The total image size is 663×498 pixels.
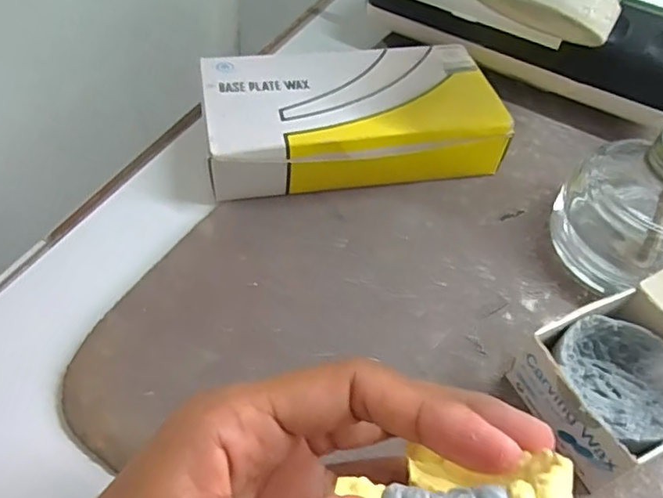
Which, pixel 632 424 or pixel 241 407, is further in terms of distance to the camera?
pixel 632 424

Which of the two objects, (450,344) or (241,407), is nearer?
(241,407)

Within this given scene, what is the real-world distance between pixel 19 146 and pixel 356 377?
0.46 m

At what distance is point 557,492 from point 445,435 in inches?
1.08

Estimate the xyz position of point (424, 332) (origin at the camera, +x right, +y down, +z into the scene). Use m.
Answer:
(0.040, 0.036, 0.247)

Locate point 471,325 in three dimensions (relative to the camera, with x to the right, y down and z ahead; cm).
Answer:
(6.2, 3.4, 25.1)

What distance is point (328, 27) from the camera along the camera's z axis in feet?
1.27

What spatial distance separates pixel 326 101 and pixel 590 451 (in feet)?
0.64

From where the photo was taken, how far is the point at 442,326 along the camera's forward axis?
0.820ft

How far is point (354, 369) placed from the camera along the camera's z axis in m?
0.15

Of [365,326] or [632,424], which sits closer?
[632,424]

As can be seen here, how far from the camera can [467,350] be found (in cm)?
24.4

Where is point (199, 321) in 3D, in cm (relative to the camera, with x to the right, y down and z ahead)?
(-5.4, 3.0, 23.9)

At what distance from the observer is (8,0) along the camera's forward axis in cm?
43.5

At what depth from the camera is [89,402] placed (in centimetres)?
21.8

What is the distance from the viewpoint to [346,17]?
393mm

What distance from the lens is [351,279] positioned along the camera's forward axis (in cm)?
26.1

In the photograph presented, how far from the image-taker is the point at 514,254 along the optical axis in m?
0.28

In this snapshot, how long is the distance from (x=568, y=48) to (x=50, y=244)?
286 mm

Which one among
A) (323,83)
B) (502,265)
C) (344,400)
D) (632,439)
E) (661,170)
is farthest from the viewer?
(323,83)

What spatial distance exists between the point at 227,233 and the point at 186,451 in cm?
13.6

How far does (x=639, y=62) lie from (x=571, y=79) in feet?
0.12

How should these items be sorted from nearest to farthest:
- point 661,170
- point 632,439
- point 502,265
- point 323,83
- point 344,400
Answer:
point 344,400, point 632,439, point 661,170, point 502,265, point 323,83
